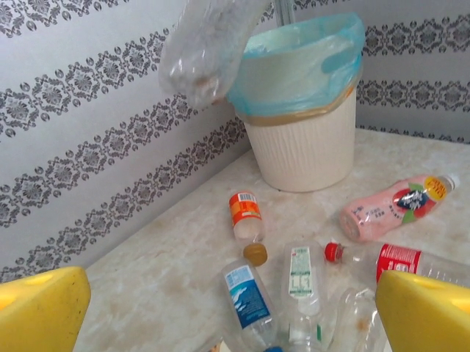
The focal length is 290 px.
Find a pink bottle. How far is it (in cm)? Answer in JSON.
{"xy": [393, 210], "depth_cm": 45.8}
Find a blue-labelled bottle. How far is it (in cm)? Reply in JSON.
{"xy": [249, 298], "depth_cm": 39.3}
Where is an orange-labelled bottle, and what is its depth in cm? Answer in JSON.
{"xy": [244, 213], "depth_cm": 53.7}
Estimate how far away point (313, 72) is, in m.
0.46
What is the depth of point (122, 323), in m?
0.48
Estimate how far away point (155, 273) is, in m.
0.56
